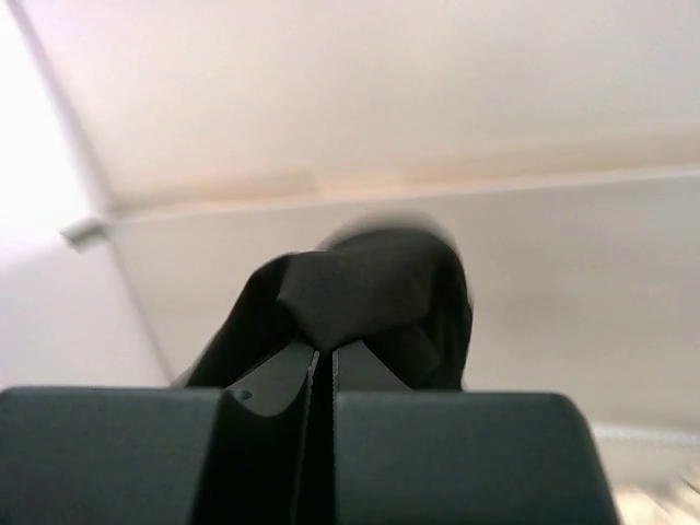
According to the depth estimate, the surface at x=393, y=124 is twenty-three inches from the camera.
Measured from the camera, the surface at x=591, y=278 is twenty-two inches away.
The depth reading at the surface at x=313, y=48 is twenty-three inches.
